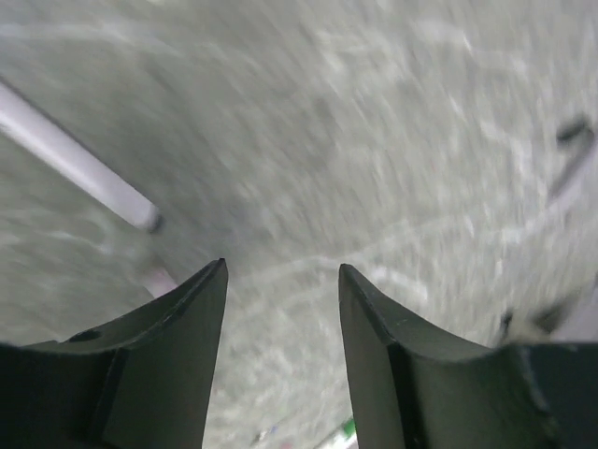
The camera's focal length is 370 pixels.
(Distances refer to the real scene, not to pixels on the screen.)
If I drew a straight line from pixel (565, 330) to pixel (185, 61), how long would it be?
638 millimeters
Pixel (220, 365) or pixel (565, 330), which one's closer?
pixel (220, 365)
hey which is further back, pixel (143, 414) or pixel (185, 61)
pixel (185, 61)
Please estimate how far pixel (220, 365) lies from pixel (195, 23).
204 millimeters
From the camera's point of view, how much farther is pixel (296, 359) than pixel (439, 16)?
96 millimeters
